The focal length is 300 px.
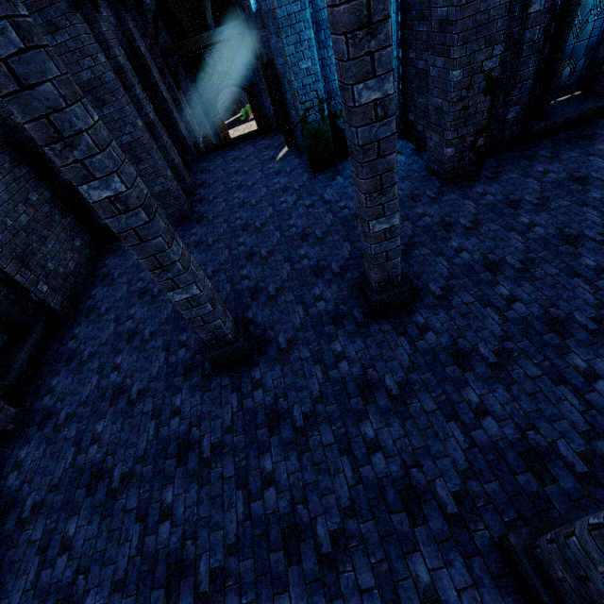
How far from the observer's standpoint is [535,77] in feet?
23.0

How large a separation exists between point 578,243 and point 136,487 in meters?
8.47

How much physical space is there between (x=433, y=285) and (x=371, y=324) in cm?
143

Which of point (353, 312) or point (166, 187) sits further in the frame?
point (166, 187)

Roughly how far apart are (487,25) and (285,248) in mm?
5855

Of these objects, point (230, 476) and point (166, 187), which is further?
point (166, 187)

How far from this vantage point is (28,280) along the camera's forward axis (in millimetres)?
7184

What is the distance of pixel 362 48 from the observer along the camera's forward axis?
2875 mm

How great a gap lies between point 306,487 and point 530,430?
2.90m

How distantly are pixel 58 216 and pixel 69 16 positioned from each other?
16.0ft

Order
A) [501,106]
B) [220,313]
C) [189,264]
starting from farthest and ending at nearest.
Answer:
1. [501,106]
2. [220,313]
3. [189,264]

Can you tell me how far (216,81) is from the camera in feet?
73.8

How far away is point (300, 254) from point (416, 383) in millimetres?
4119

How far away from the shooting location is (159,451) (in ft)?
15.8

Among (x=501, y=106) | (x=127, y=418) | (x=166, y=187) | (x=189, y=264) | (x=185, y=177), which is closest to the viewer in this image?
(x=189, y=264)

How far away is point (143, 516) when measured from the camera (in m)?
4.21

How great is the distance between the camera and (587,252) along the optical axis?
5.28 metres

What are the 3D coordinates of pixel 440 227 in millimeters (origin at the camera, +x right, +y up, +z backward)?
(3071, 1645, -6707)

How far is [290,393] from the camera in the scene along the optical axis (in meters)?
4.92

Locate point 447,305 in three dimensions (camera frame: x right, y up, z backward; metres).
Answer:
(2.55, -0.06, -5.28)

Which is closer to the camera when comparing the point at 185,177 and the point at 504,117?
the point at 504,117

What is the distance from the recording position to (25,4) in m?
6.43

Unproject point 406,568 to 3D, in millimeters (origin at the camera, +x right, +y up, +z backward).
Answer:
(1102, -2817, -3191)
